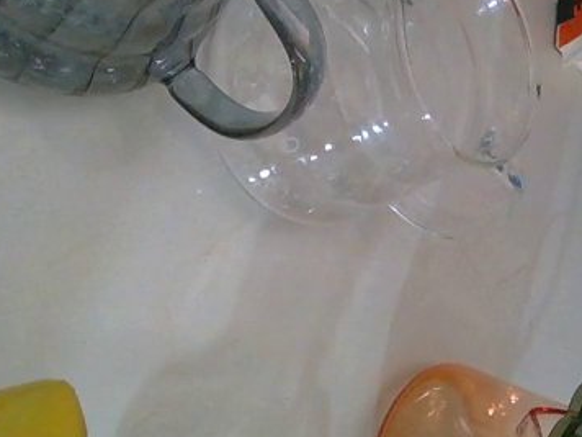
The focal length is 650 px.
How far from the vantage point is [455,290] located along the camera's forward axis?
13.49 inches

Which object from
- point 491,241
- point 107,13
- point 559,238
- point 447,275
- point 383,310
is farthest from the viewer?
point 559,238

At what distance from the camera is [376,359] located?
30.0cm

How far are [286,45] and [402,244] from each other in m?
0.167

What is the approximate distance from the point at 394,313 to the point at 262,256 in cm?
8.4

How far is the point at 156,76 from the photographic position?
20.9 cm

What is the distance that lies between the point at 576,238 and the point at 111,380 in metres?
0.341

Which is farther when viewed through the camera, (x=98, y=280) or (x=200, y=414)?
(x=200, y=414)

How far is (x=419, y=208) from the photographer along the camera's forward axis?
321 mm

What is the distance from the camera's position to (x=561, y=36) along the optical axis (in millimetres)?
433

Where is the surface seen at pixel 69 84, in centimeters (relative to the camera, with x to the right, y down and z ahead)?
(-6.5, -4.0, 19.6)

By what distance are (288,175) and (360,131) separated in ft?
0.149

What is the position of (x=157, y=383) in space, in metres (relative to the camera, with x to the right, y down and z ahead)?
(-0.045, 0.056, 0.231)

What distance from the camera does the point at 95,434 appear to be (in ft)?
0.711

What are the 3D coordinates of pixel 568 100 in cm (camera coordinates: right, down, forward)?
(20.2, -8.6, 44.5)

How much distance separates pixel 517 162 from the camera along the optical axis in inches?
15.73

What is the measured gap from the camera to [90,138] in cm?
22.0

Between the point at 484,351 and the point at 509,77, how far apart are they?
0.184m

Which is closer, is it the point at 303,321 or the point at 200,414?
the point at 200,414

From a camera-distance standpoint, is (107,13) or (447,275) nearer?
(107,13)

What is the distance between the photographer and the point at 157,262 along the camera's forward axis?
233 millimetres

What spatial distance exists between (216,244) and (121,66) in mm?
80

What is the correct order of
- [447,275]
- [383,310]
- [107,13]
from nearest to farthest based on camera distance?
[107,13] → [383,310] → [447,275]
